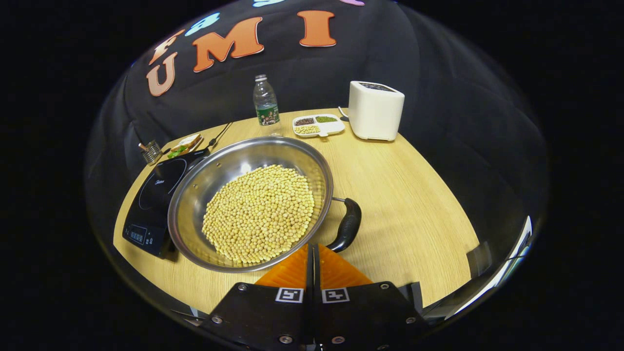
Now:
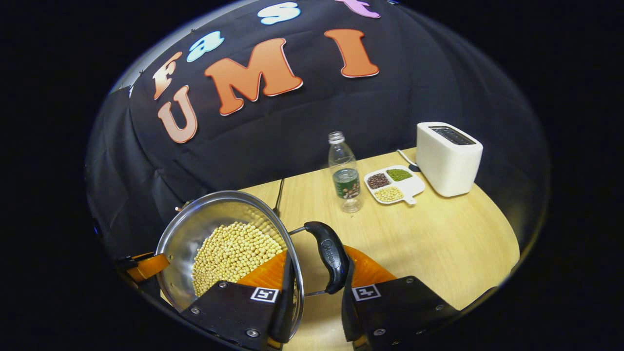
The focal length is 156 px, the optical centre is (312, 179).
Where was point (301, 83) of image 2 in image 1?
[262, 48]
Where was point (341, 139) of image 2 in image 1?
[264, 78]
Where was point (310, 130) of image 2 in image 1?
hidden
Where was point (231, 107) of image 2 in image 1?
[203, 66]
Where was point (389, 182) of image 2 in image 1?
[313, 123]
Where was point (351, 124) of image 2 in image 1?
[299, 81]
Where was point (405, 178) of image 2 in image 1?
[329, 121]
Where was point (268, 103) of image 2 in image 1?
[232, 63]
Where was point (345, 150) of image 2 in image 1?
[267, 87]
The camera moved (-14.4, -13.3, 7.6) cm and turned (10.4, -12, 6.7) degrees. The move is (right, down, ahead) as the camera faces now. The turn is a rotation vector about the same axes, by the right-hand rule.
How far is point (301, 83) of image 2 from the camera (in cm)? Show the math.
Same point in image 1: (262, 48)
Lens distortion: too large to triangulate
Depth ≈ 48.4 cm
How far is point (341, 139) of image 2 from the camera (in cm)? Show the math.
Same point in image 1: (264, 78)
Lens distortion: too large to triangulate
Depth ≈ 30.4 cm
